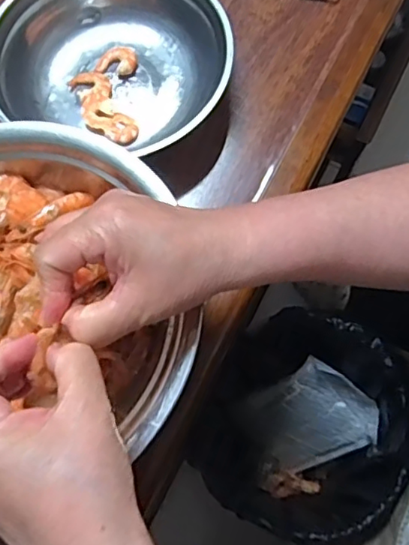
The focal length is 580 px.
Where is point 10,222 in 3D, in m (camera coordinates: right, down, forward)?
(-0.142, -0.039, 0.421)

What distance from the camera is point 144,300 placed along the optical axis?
31.4 centimetres

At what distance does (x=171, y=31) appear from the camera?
0.503m

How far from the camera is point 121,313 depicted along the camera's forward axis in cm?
31.4

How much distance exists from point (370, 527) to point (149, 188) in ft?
1.432

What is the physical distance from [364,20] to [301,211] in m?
0.288

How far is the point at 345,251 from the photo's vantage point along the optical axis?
343 millimetres

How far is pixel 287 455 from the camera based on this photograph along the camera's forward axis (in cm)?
80.3

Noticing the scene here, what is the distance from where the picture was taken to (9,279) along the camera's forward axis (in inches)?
16.02

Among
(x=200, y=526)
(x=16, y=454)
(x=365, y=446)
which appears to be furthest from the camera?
(x=200, y=526)

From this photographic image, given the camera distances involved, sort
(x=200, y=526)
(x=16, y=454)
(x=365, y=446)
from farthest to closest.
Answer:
(x=200, y=526) > (x=365, y=446) > (x=16, y=454)

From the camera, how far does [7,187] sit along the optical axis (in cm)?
42.6

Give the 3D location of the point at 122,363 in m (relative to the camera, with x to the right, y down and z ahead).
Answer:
(-0.057, 0.060, 0.418)

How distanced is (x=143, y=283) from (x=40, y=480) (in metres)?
0.102

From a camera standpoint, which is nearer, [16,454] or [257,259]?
[16,454]

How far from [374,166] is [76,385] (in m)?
0.942

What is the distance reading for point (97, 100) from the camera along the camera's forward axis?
0.480m

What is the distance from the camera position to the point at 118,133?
48.0 cm

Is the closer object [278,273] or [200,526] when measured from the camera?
[278,273]

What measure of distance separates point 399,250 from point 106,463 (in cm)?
20.1

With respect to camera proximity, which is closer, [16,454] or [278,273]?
[16,454]

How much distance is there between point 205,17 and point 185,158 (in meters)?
0.124

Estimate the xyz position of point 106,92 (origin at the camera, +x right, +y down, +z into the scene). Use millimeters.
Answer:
(-86, -161, 489)
